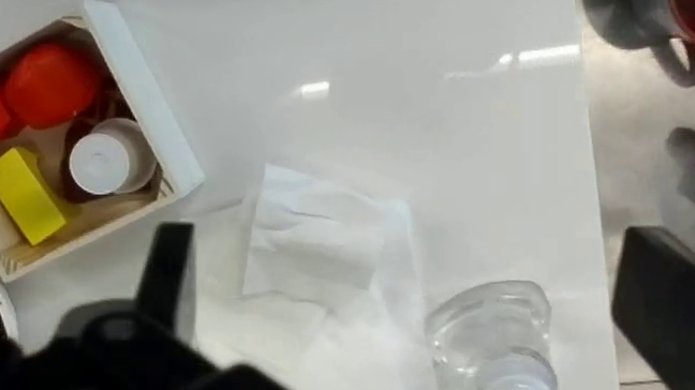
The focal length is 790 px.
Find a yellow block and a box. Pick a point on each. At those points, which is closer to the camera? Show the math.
Yellow block: at (13, 178), depth ≈ 51.2 cm
Box: at (93, 30), depth ≈ 46.2 cm
Compare the depths: 46.2 < 51.2
Closer to the camera: box
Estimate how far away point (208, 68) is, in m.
0.517
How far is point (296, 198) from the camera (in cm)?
47.4
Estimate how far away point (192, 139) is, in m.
0.527
